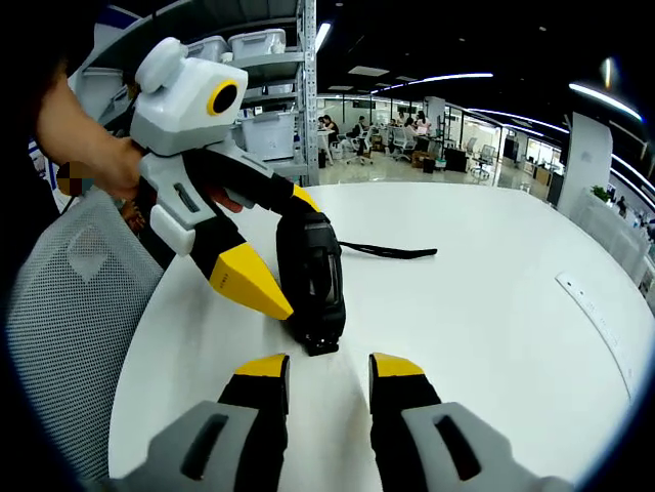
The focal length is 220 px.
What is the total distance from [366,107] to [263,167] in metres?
6.40

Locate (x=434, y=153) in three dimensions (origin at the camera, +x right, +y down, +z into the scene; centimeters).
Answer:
(227.5, -221.0, 401.6)

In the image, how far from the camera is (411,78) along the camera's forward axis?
3990mm

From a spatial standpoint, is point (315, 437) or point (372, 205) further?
point (372, 205)

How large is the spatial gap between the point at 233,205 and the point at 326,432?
20.0 centimetres

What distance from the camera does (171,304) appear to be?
19.3 cm

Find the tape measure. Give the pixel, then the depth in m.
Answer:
(312,271), 0.141 m

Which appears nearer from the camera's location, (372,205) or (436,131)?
(372,205)

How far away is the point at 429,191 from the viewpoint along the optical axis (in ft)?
1.62

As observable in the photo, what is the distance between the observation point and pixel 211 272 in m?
0.10

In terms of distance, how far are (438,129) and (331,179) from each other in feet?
10.26

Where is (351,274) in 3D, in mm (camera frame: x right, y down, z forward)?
(22, 23, 237)

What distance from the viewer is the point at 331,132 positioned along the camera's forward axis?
3.71m

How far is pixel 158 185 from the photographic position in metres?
0.09

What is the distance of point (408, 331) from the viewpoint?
17.1 cm

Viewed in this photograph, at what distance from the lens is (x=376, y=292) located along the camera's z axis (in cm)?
21.2

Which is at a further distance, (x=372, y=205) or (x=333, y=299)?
(x=372, y=205)

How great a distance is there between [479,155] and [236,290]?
606.2 centimetres
